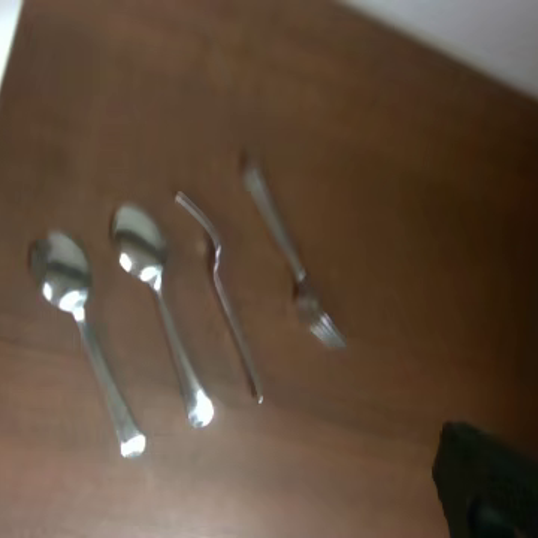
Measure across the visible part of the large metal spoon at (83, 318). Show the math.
Real size ≈ 18.3 cm
Endpoints: (47, 240), (144, 449)
Size in pixels = sqrt((144 - 47)^2 + (449 - 240)^2) = 230 px
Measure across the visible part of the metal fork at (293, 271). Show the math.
Real size ≈ 18.2 cm
Endpoints: (244, 171), (331, 348)
Size in pixels = sqrt((331 - 244)^2 + (348 - 171)^2) = 197 px
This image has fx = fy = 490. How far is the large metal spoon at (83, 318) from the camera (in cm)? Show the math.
Distance from the camera = focal length * real size / size in pixels = 490 * 18.3 / 230 = 39.0 cm
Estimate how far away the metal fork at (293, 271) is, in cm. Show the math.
Distance from the camera = focal length * real size / size in pixels = 490 * 18.2 / 197 = 45.3 cm
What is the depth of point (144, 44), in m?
0.422
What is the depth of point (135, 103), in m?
0.414
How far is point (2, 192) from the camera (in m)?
0.373
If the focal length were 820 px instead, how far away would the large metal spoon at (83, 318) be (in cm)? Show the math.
Distance from the camera = focal length * real size / size in pixels = 820 * 18.3 / 230 = 65.2 cm
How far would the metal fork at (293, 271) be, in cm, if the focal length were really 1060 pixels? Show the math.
Distance from the camera = focal length * real size / size in pixels = 1060 * 18.2 / 197 = 97.9 cm
